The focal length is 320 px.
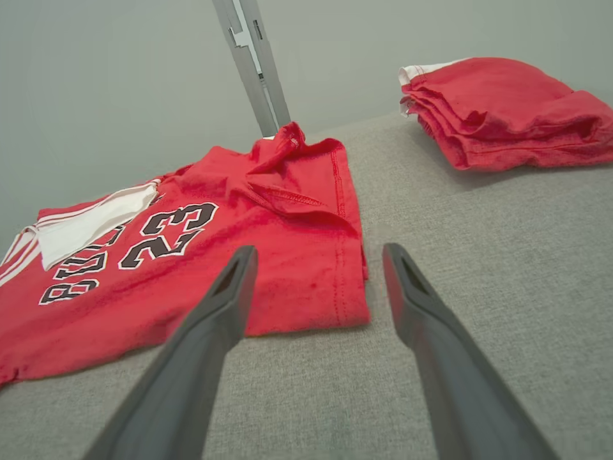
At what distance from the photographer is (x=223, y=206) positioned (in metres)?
0.318

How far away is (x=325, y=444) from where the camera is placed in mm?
149

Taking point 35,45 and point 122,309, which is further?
point 35,45

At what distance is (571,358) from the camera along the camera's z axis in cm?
14.7

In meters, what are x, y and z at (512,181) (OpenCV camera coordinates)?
(0.162, -0.038, 0.245)

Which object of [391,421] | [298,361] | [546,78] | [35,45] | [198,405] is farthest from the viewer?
[35,45]

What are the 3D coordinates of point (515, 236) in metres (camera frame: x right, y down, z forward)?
(0.137, 0.004, 0.204)

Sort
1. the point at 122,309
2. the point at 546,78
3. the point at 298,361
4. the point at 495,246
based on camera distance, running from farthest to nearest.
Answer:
the point at 546,78, the point at 122,309, the point at 495,246, the point at 298,361

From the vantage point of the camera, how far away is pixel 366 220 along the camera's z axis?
0.820ft

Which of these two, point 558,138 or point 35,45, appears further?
point 35,45

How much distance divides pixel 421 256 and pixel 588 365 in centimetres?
9.9

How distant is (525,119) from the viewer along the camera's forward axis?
24.2 centimetres

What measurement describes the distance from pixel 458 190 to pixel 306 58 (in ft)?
1.716

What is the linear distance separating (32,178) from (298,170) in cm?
81.3

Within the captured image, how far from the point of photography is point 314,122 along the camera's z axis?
0.727 m

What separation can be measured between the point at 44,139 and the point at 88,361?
747 millimetres

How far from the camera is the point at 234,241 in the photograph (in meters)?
0.264

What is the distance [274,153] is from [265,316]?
190 millimetres

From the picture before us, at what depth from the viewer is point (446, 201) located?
0.801ft

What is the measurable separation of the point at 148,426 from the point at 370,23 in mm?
729

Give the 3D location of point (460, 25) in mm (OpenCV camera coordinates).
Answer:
(310, -410, 618)

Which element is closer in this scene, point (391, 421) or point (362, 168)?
point (391, 421)

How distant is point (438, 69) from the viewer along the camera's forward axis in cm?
32.5
